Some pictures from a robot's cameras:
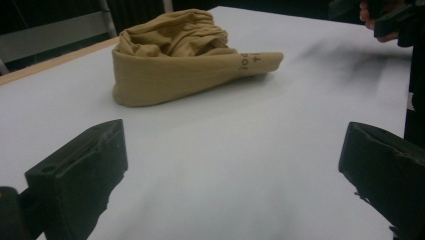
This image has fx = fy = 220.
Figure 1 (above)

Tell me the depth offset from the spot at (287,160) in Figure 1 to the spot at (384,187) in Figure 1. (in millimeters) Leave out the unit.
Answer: -135
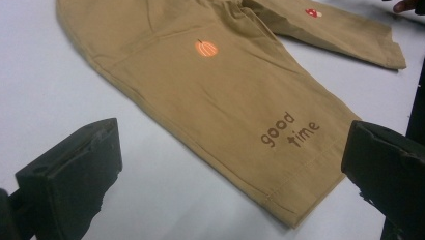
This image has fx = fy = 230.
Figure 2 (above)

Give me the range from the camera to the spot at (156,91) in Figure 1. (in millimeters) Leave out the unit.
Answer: 266
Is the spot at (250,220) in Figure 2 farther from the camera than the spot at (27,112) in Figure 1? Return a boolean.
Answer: False
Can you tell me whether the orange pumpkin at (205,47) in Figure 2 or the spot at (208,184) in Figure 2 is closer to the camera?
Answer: spot at (208,184) in Figure 2
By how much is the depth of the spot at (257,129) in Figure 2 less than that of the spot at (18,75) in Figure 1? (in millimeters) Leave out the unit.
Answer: 219
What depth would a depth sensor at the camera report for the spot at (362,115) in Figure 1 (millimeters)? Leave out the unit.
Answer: 252
